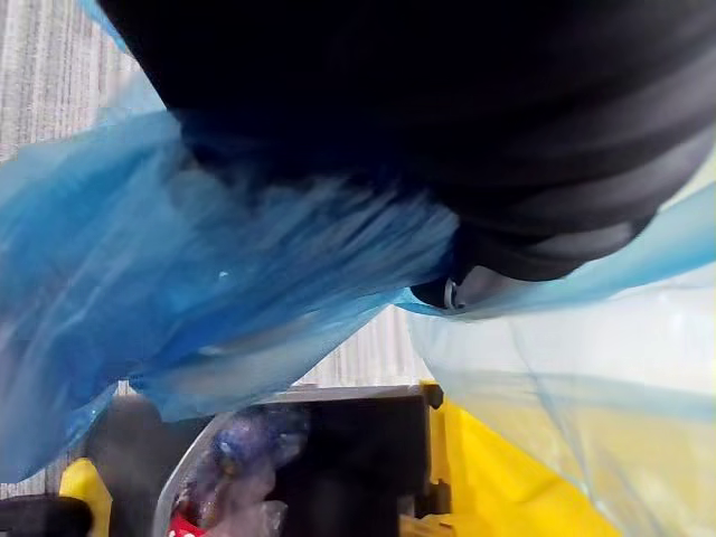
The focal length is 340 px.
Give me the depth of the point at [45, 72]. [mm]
470 millimeters, roughly.
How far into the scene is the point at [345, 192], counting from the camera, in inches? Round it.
Approximately 3 inches.
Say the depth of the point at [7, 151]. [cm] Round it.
Around 43 centimeters.
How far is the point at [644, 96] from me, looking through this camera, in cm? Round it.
4 centimeters.
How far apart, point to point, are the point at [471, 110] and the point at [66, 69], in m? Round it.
Best guess: 0.70 meters.
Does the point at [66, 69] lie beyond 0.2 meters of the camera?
Yes
